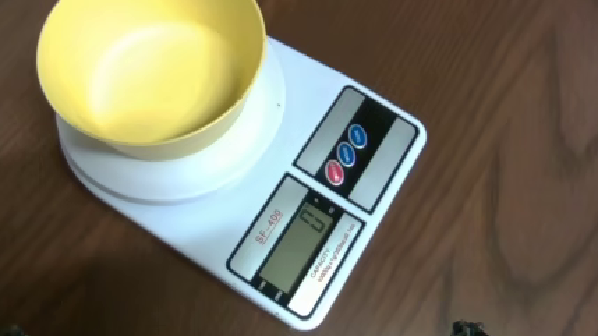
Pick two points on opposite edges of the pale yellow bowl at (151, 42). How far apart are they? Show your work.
Physical size ≈ 11.3 cm
Opposite edges: (57, 4), (245, 95)
Size in the image = sqrt((245 - 57)^2 + (95 - 4)^2) = 209 px
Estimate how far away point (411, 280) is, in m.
0.267
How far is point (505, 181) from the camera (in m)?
0.286
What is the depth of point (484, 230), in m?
0.276
